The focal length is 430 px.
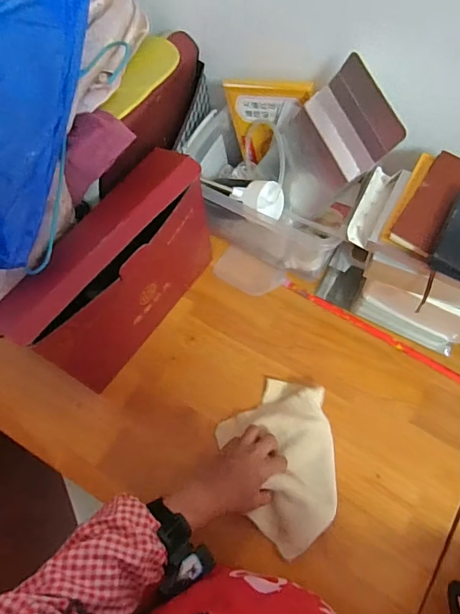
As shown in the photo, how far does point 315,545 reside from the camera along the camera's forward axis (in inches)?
23.23

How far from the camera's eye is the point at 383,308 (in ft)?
2.280

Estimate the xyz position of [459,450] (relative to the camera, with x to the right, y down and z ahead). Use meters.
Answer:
(0.343, 0.214, 0.627)

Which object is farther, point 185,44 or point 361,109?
point 185,44

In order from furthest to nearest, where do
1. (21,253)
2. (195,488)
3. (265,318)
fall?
(265,318) > (195,488) > (21,253)

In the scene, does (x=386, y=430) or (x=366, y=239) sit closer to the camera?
(x=366, y=239)

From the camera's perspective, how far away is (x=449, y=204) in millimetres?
519

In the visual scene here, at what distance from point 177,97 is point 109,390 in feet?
1.556

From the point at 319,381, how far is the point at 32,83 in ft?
1.808

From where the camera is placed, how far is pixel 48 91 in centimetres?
50.1

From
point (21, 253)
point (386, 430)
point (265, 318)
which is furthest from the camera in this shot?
point (265, 318)

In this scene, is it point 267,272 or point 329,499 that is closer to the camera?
point 329,499

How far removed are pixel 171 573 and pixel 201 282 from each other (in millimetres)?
449

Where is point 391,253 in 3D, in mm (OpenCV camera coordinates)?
(205, -67, 540)

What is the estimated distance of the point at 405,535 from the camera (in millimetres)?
582

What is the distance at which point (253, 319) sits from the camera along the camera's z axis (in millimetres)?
726

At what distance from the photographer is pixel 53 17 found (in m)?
0.505

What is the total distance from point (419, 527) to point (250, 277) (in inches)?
18.06

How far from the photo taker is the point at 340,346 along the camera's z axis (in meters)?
0.685

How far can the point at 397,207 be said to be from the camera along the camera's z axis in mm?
542

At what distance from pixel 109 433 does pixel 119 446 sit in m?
0.028

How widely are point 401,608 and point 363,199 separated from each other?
0.547 metres

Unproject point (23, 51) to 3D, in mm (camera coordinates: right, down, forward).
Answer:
(-236, -291, 510)
